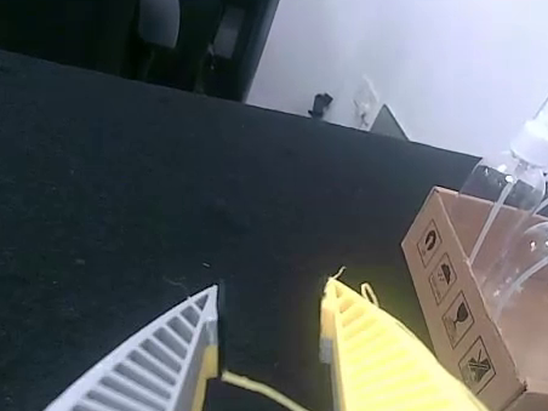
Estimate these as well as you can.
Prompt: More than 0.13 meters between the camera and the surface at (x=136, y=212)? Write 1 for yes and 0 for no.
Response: 1

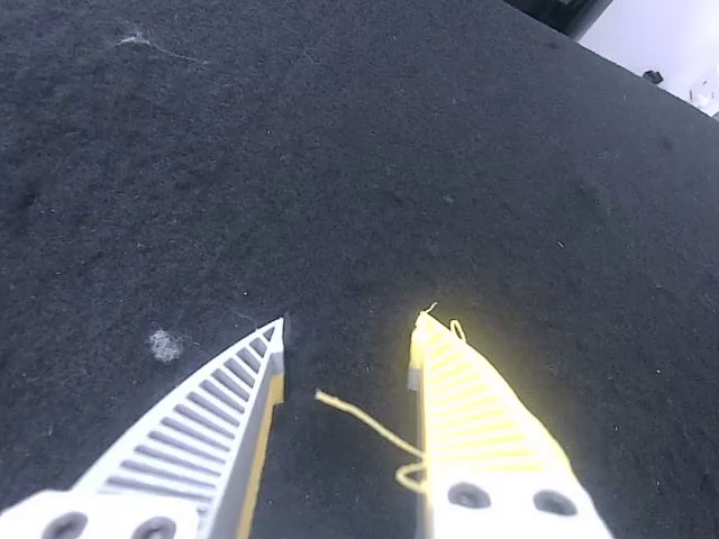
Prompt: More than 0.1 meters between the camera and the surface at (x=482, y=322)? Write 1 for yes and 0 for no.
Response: 1

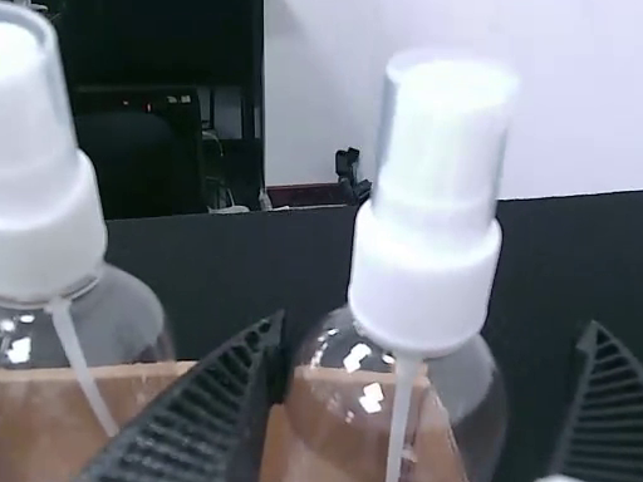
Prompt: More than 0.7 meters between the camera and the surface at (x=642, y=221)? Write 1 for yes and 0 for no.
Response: 0

